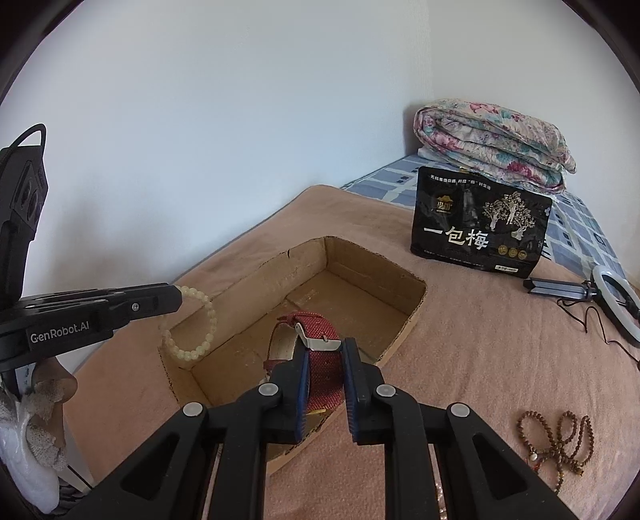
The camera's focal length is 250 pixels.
**Question:** What's the camera depth reading for pixel (332, 92)? Answer in a sentence.
**Answer:** Relative to the camera, pixel (332, 92) sits at a depth of 51.1 cm.

**Question:** If I'm looking through this camera, how far away is pixel (486, 165)? Answer in a sentence.
**Answer:** The distance between the camera and pixel (486, 165) comes out to 77.4 cm.

**Question:** Check: pixel (314, 454) nearer than 12 cm to camera? Yes or no?
**Answer:** no

**Question:** If I'm looking through this camera, how far away is pixel (331, 339)? Answer in a sentence.
**Answer:** The camera is separated from pixel (331, 339) by 11.2 cm.

**Question:** Pixel (502, 115) nearer to the lens than pixel (267, 271)? Yes or no?
**Answer:** no

**Question:** How far apart, point to point, are pixel (502, 115) and pixel (331, 339)? Answer in a sentence.
**Answer:** The straight-line distance between pixel (502, 115) and pixel (331, 339) is 106.7 cm.

**Question:** At what distance from the camera does pixel (356, 293) appear? Answer in a sentence.
**Answer:** The distance between the camera and pixel (356, 293) comes out to 32.5 cm.

